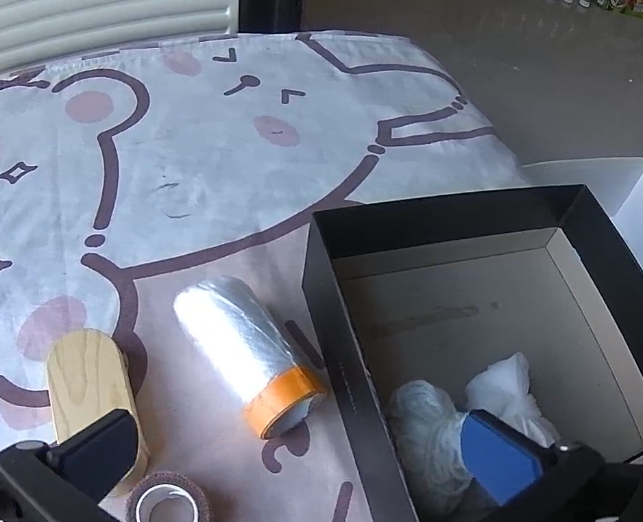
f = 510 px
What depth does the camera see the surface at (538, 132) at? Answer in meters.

approx. 0.786 m

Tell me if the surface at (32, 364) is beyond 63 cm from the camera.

no

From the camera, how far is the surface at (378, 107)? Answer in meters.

approx. 0.458 m

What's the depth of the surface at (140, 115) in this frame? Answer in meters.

approx. 0.422 m

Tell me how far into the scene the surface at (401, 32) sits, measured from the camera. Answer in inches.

approx. 37.1 in

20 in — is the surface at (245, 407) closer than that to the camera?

yes

